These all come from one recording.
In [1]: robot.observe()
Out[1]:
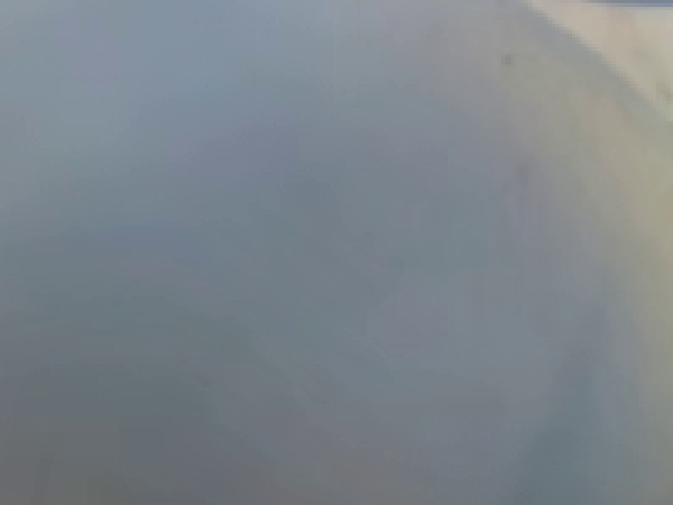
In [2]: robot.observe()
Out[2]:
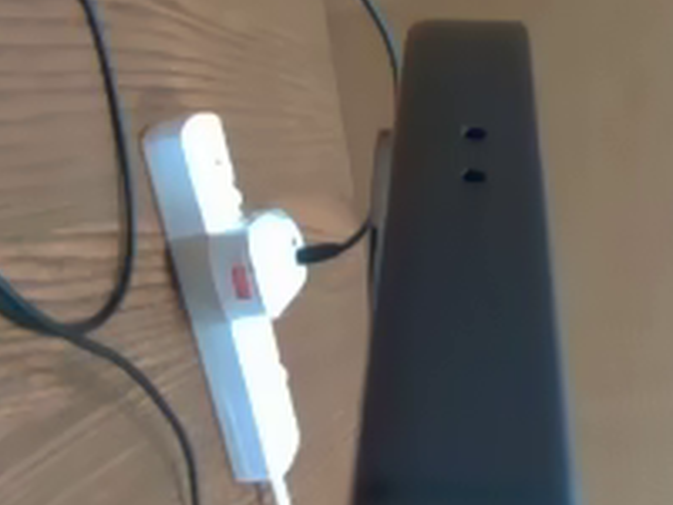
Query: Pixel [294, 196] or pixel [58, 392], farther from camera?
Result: Pixel [294, 196].
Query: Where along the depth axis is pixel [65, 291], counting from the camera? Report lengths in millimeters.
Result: About 482 millimeters.
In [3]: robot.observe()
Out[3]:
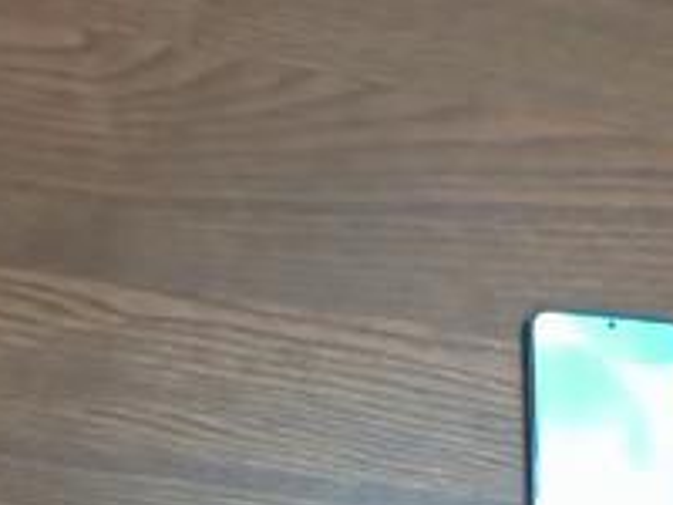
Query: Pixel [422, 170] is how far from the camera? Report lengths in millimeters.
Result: About 505 millimeters.
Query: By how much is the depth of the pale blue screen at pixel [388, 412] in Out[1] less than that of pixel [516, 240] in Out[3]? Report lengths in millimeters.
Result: 421 millimeters.
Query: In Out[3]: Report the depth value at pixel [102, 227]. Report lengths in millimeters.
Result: About 469 millimeters.
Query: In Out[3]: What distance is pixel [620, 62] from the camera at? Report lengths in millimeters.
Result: About 551 millimeters.
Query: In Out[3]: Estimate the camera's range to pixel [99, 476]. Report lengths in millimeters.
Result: About 420 millimeters.
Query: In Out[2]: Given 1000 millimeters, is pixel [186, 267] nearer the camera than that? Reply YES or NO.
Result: YES.
